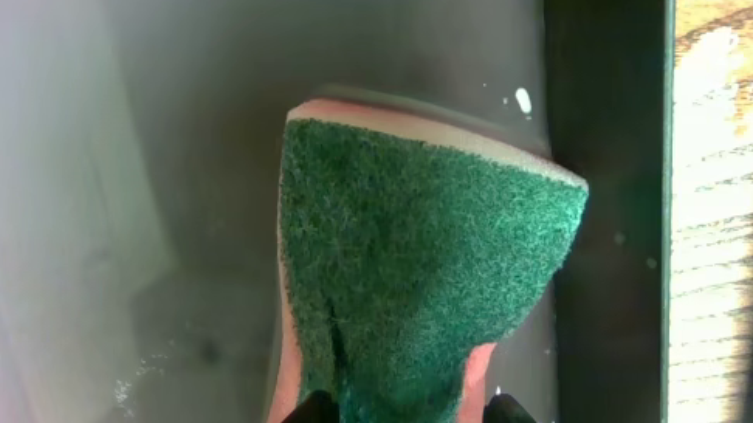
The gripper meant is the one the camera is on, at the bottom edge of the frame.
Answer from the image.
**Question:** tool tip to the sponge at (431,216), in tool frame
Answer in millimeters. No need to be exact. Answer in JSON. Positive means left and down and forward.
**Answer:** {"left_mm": -4, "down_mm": -39, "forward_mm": 5}

